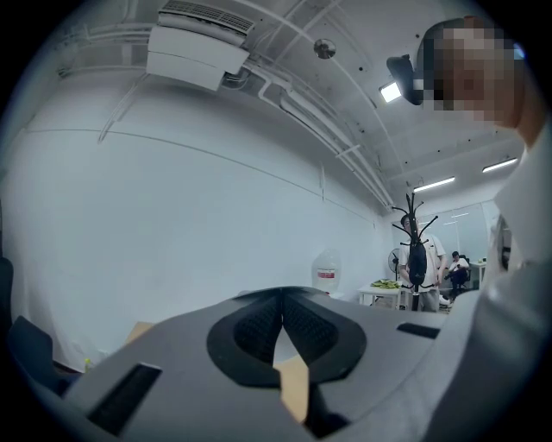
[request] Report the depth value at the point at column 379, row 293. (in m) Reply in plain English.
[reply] Its depth is about 1.45 m.
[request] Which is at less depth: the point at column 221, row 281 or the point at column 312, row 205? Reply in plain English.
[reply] The point at column 221, row 281 is closest.
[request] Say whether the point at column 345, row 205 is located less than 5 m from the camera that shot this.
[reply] yep
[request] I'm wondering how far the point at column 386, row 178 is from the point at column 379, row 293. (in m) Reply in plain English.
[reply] ~3.64 m
